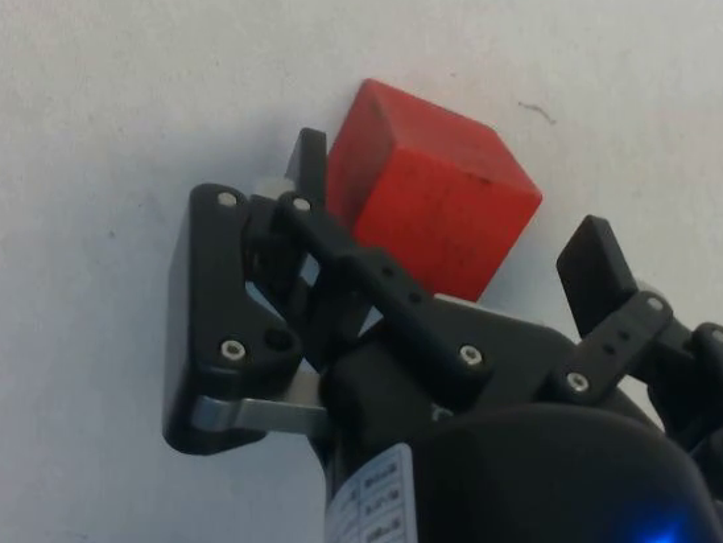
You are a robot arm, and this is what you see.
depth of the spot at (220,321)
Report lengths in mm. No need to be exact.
Approximately 150 millimeters.

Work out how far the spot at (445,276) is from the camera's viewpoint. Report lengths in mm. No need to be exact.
The camera is 235 millimeters from the spot at (445,276).

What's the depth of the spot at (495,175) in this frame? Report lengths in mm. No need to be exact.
It's 225 millimeters away.

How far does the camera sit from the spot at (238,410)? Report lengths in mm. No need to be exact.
The spot at (238,410) sits about 147 millimeters away.

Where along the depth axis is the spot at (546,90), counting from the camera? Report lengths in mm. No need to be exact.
Depth: 267 millimeters.

